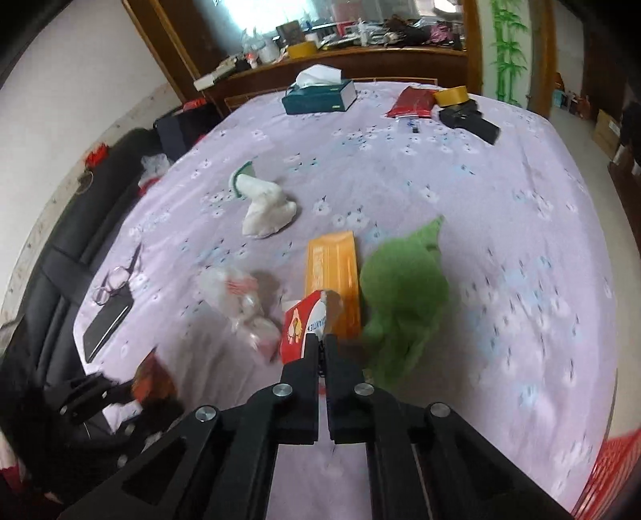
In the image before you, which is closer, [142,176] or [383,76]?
[383,76]

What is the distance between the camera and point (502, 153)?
10.38 inches

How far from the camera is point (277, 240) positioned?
0.285m

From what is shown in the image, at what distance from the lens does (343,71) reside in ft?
1.966

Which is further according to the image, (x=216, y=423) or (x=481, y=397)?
(x=481, y=397)

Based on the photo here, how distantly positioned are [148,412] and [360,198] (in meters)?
0.301

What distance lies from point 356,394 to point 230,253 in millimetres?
260

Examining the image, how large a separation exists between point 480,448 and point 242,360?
0.214 meters

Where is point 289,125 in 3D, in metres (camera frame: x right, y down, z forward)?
(-0.057, -0.320, 0.447)

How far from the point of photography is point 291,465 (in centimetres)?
16.0

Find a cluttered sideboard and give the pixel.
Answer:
(361,52)

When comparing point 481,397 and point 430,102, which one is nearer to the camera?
point 481,397

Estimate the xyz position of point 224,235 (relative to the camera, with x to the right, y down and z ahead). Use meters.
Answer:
(-0.126, -0.056, 0.319)

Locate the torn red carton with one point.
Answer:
(305,326)

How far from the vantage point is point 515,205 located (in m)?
0.216

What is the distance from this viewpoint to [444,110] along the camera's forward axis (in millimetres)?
314

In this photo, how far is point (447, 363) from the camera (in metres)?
0.169

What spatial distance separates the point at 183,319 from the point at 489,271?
1.118 ft

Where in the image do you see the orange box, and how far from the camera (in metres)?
(335, 280), 0.209 metres

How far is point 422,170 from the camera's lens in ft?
0.926

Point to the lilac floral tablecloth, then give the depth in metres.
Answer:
[501,240], 0.204 metres
